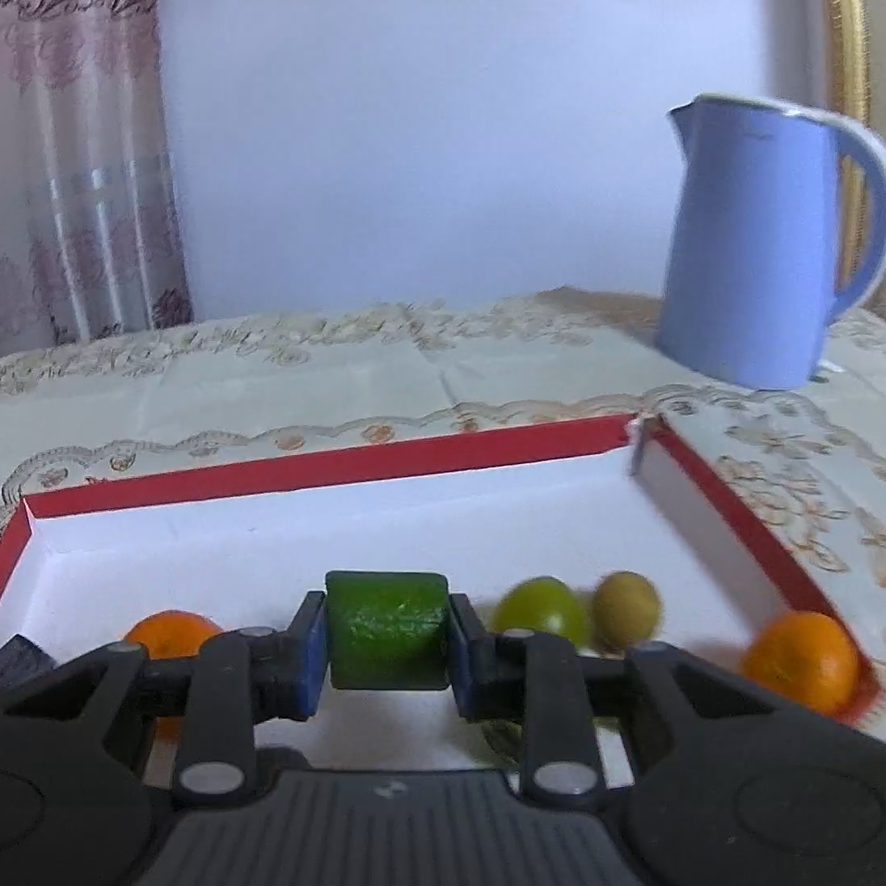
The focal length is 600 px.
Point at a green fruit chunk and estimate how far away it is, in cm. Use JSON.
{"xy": [386, 618], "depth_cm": 13.5}
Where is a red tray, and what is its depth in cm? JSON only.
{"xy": [325, 460], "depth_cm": 27.1}
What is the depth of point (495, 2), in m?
0.79
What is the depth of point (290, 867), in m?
0.05
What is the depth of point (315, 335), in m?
0.51
